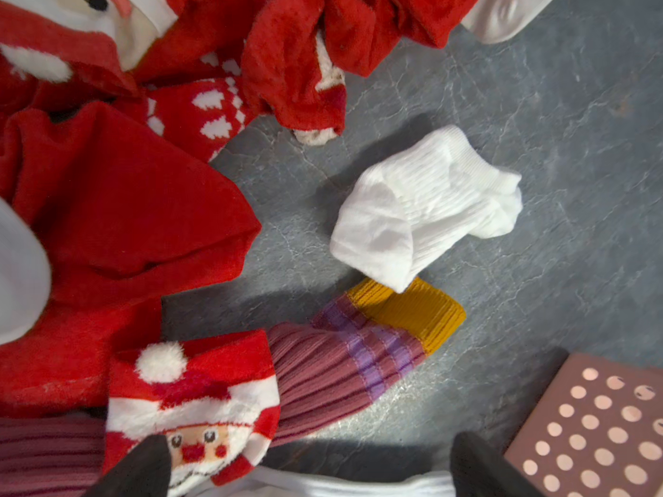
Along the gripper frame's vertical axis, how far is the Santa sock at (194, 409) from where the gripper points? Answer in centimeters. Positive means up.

-3.8

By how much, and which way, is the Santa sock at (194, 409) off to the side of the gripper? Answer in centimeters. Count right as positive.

-5.3

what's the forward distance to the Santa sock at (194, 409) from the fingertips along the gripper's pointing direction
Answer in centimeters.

4.8

